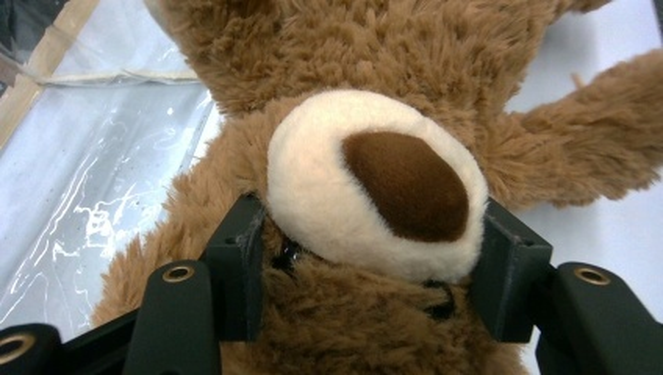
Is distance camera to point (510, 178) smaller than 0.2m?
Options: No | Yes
Yes
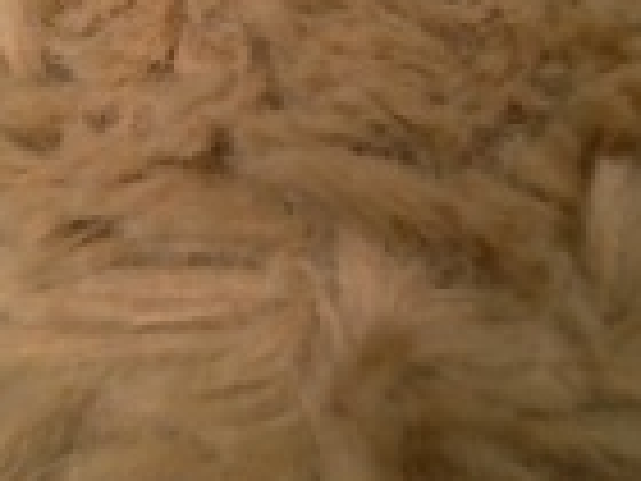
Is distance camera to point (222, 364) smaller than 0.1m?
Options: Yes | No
Yes
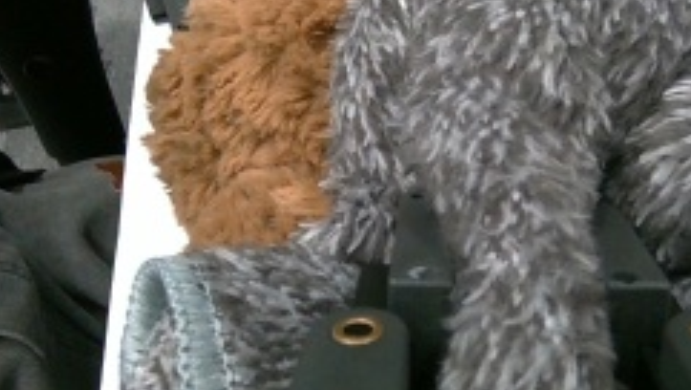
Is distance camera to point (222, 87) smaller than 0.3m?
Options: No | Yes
Yes
